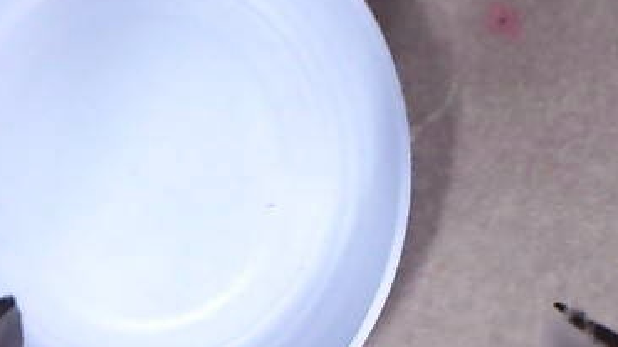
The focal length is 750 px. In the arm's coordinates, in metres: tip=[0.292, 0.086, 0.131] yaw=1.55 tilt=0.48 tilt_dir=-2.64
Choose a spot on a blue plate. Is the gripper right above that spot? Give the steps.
Blue plate: at (125, 168)
Where the gripper would land: (377, 270)
Gap right in the image ≈ -0.095 m
Gap up in the image ≈ 0.032 m
Image right, in the arm's axes = (cos(yaw), sin(yaw)) = (cos(1.55), sin(1.55)) = (0.021, 1.000)
Image up, in the arm's axes = (-sin(yaw), cos(yaw)) = (-1.000, 0.021)
Move = gap right × image right + gap up × image up = -0.095 × (0.021, 1.000) + 0.032 × (-1.000, 0.021) = (-0.034, -0.094) m
Goal = tip + move = (0.292, 0.086) + (-0.034, -0.094) = (0.258, -0.008) m
Length of the move = √((-0.034)² + (-0.094)²) = 0.100 m
Lined up (within 0.02 m)? 0.100 ≥ 0.02, so no
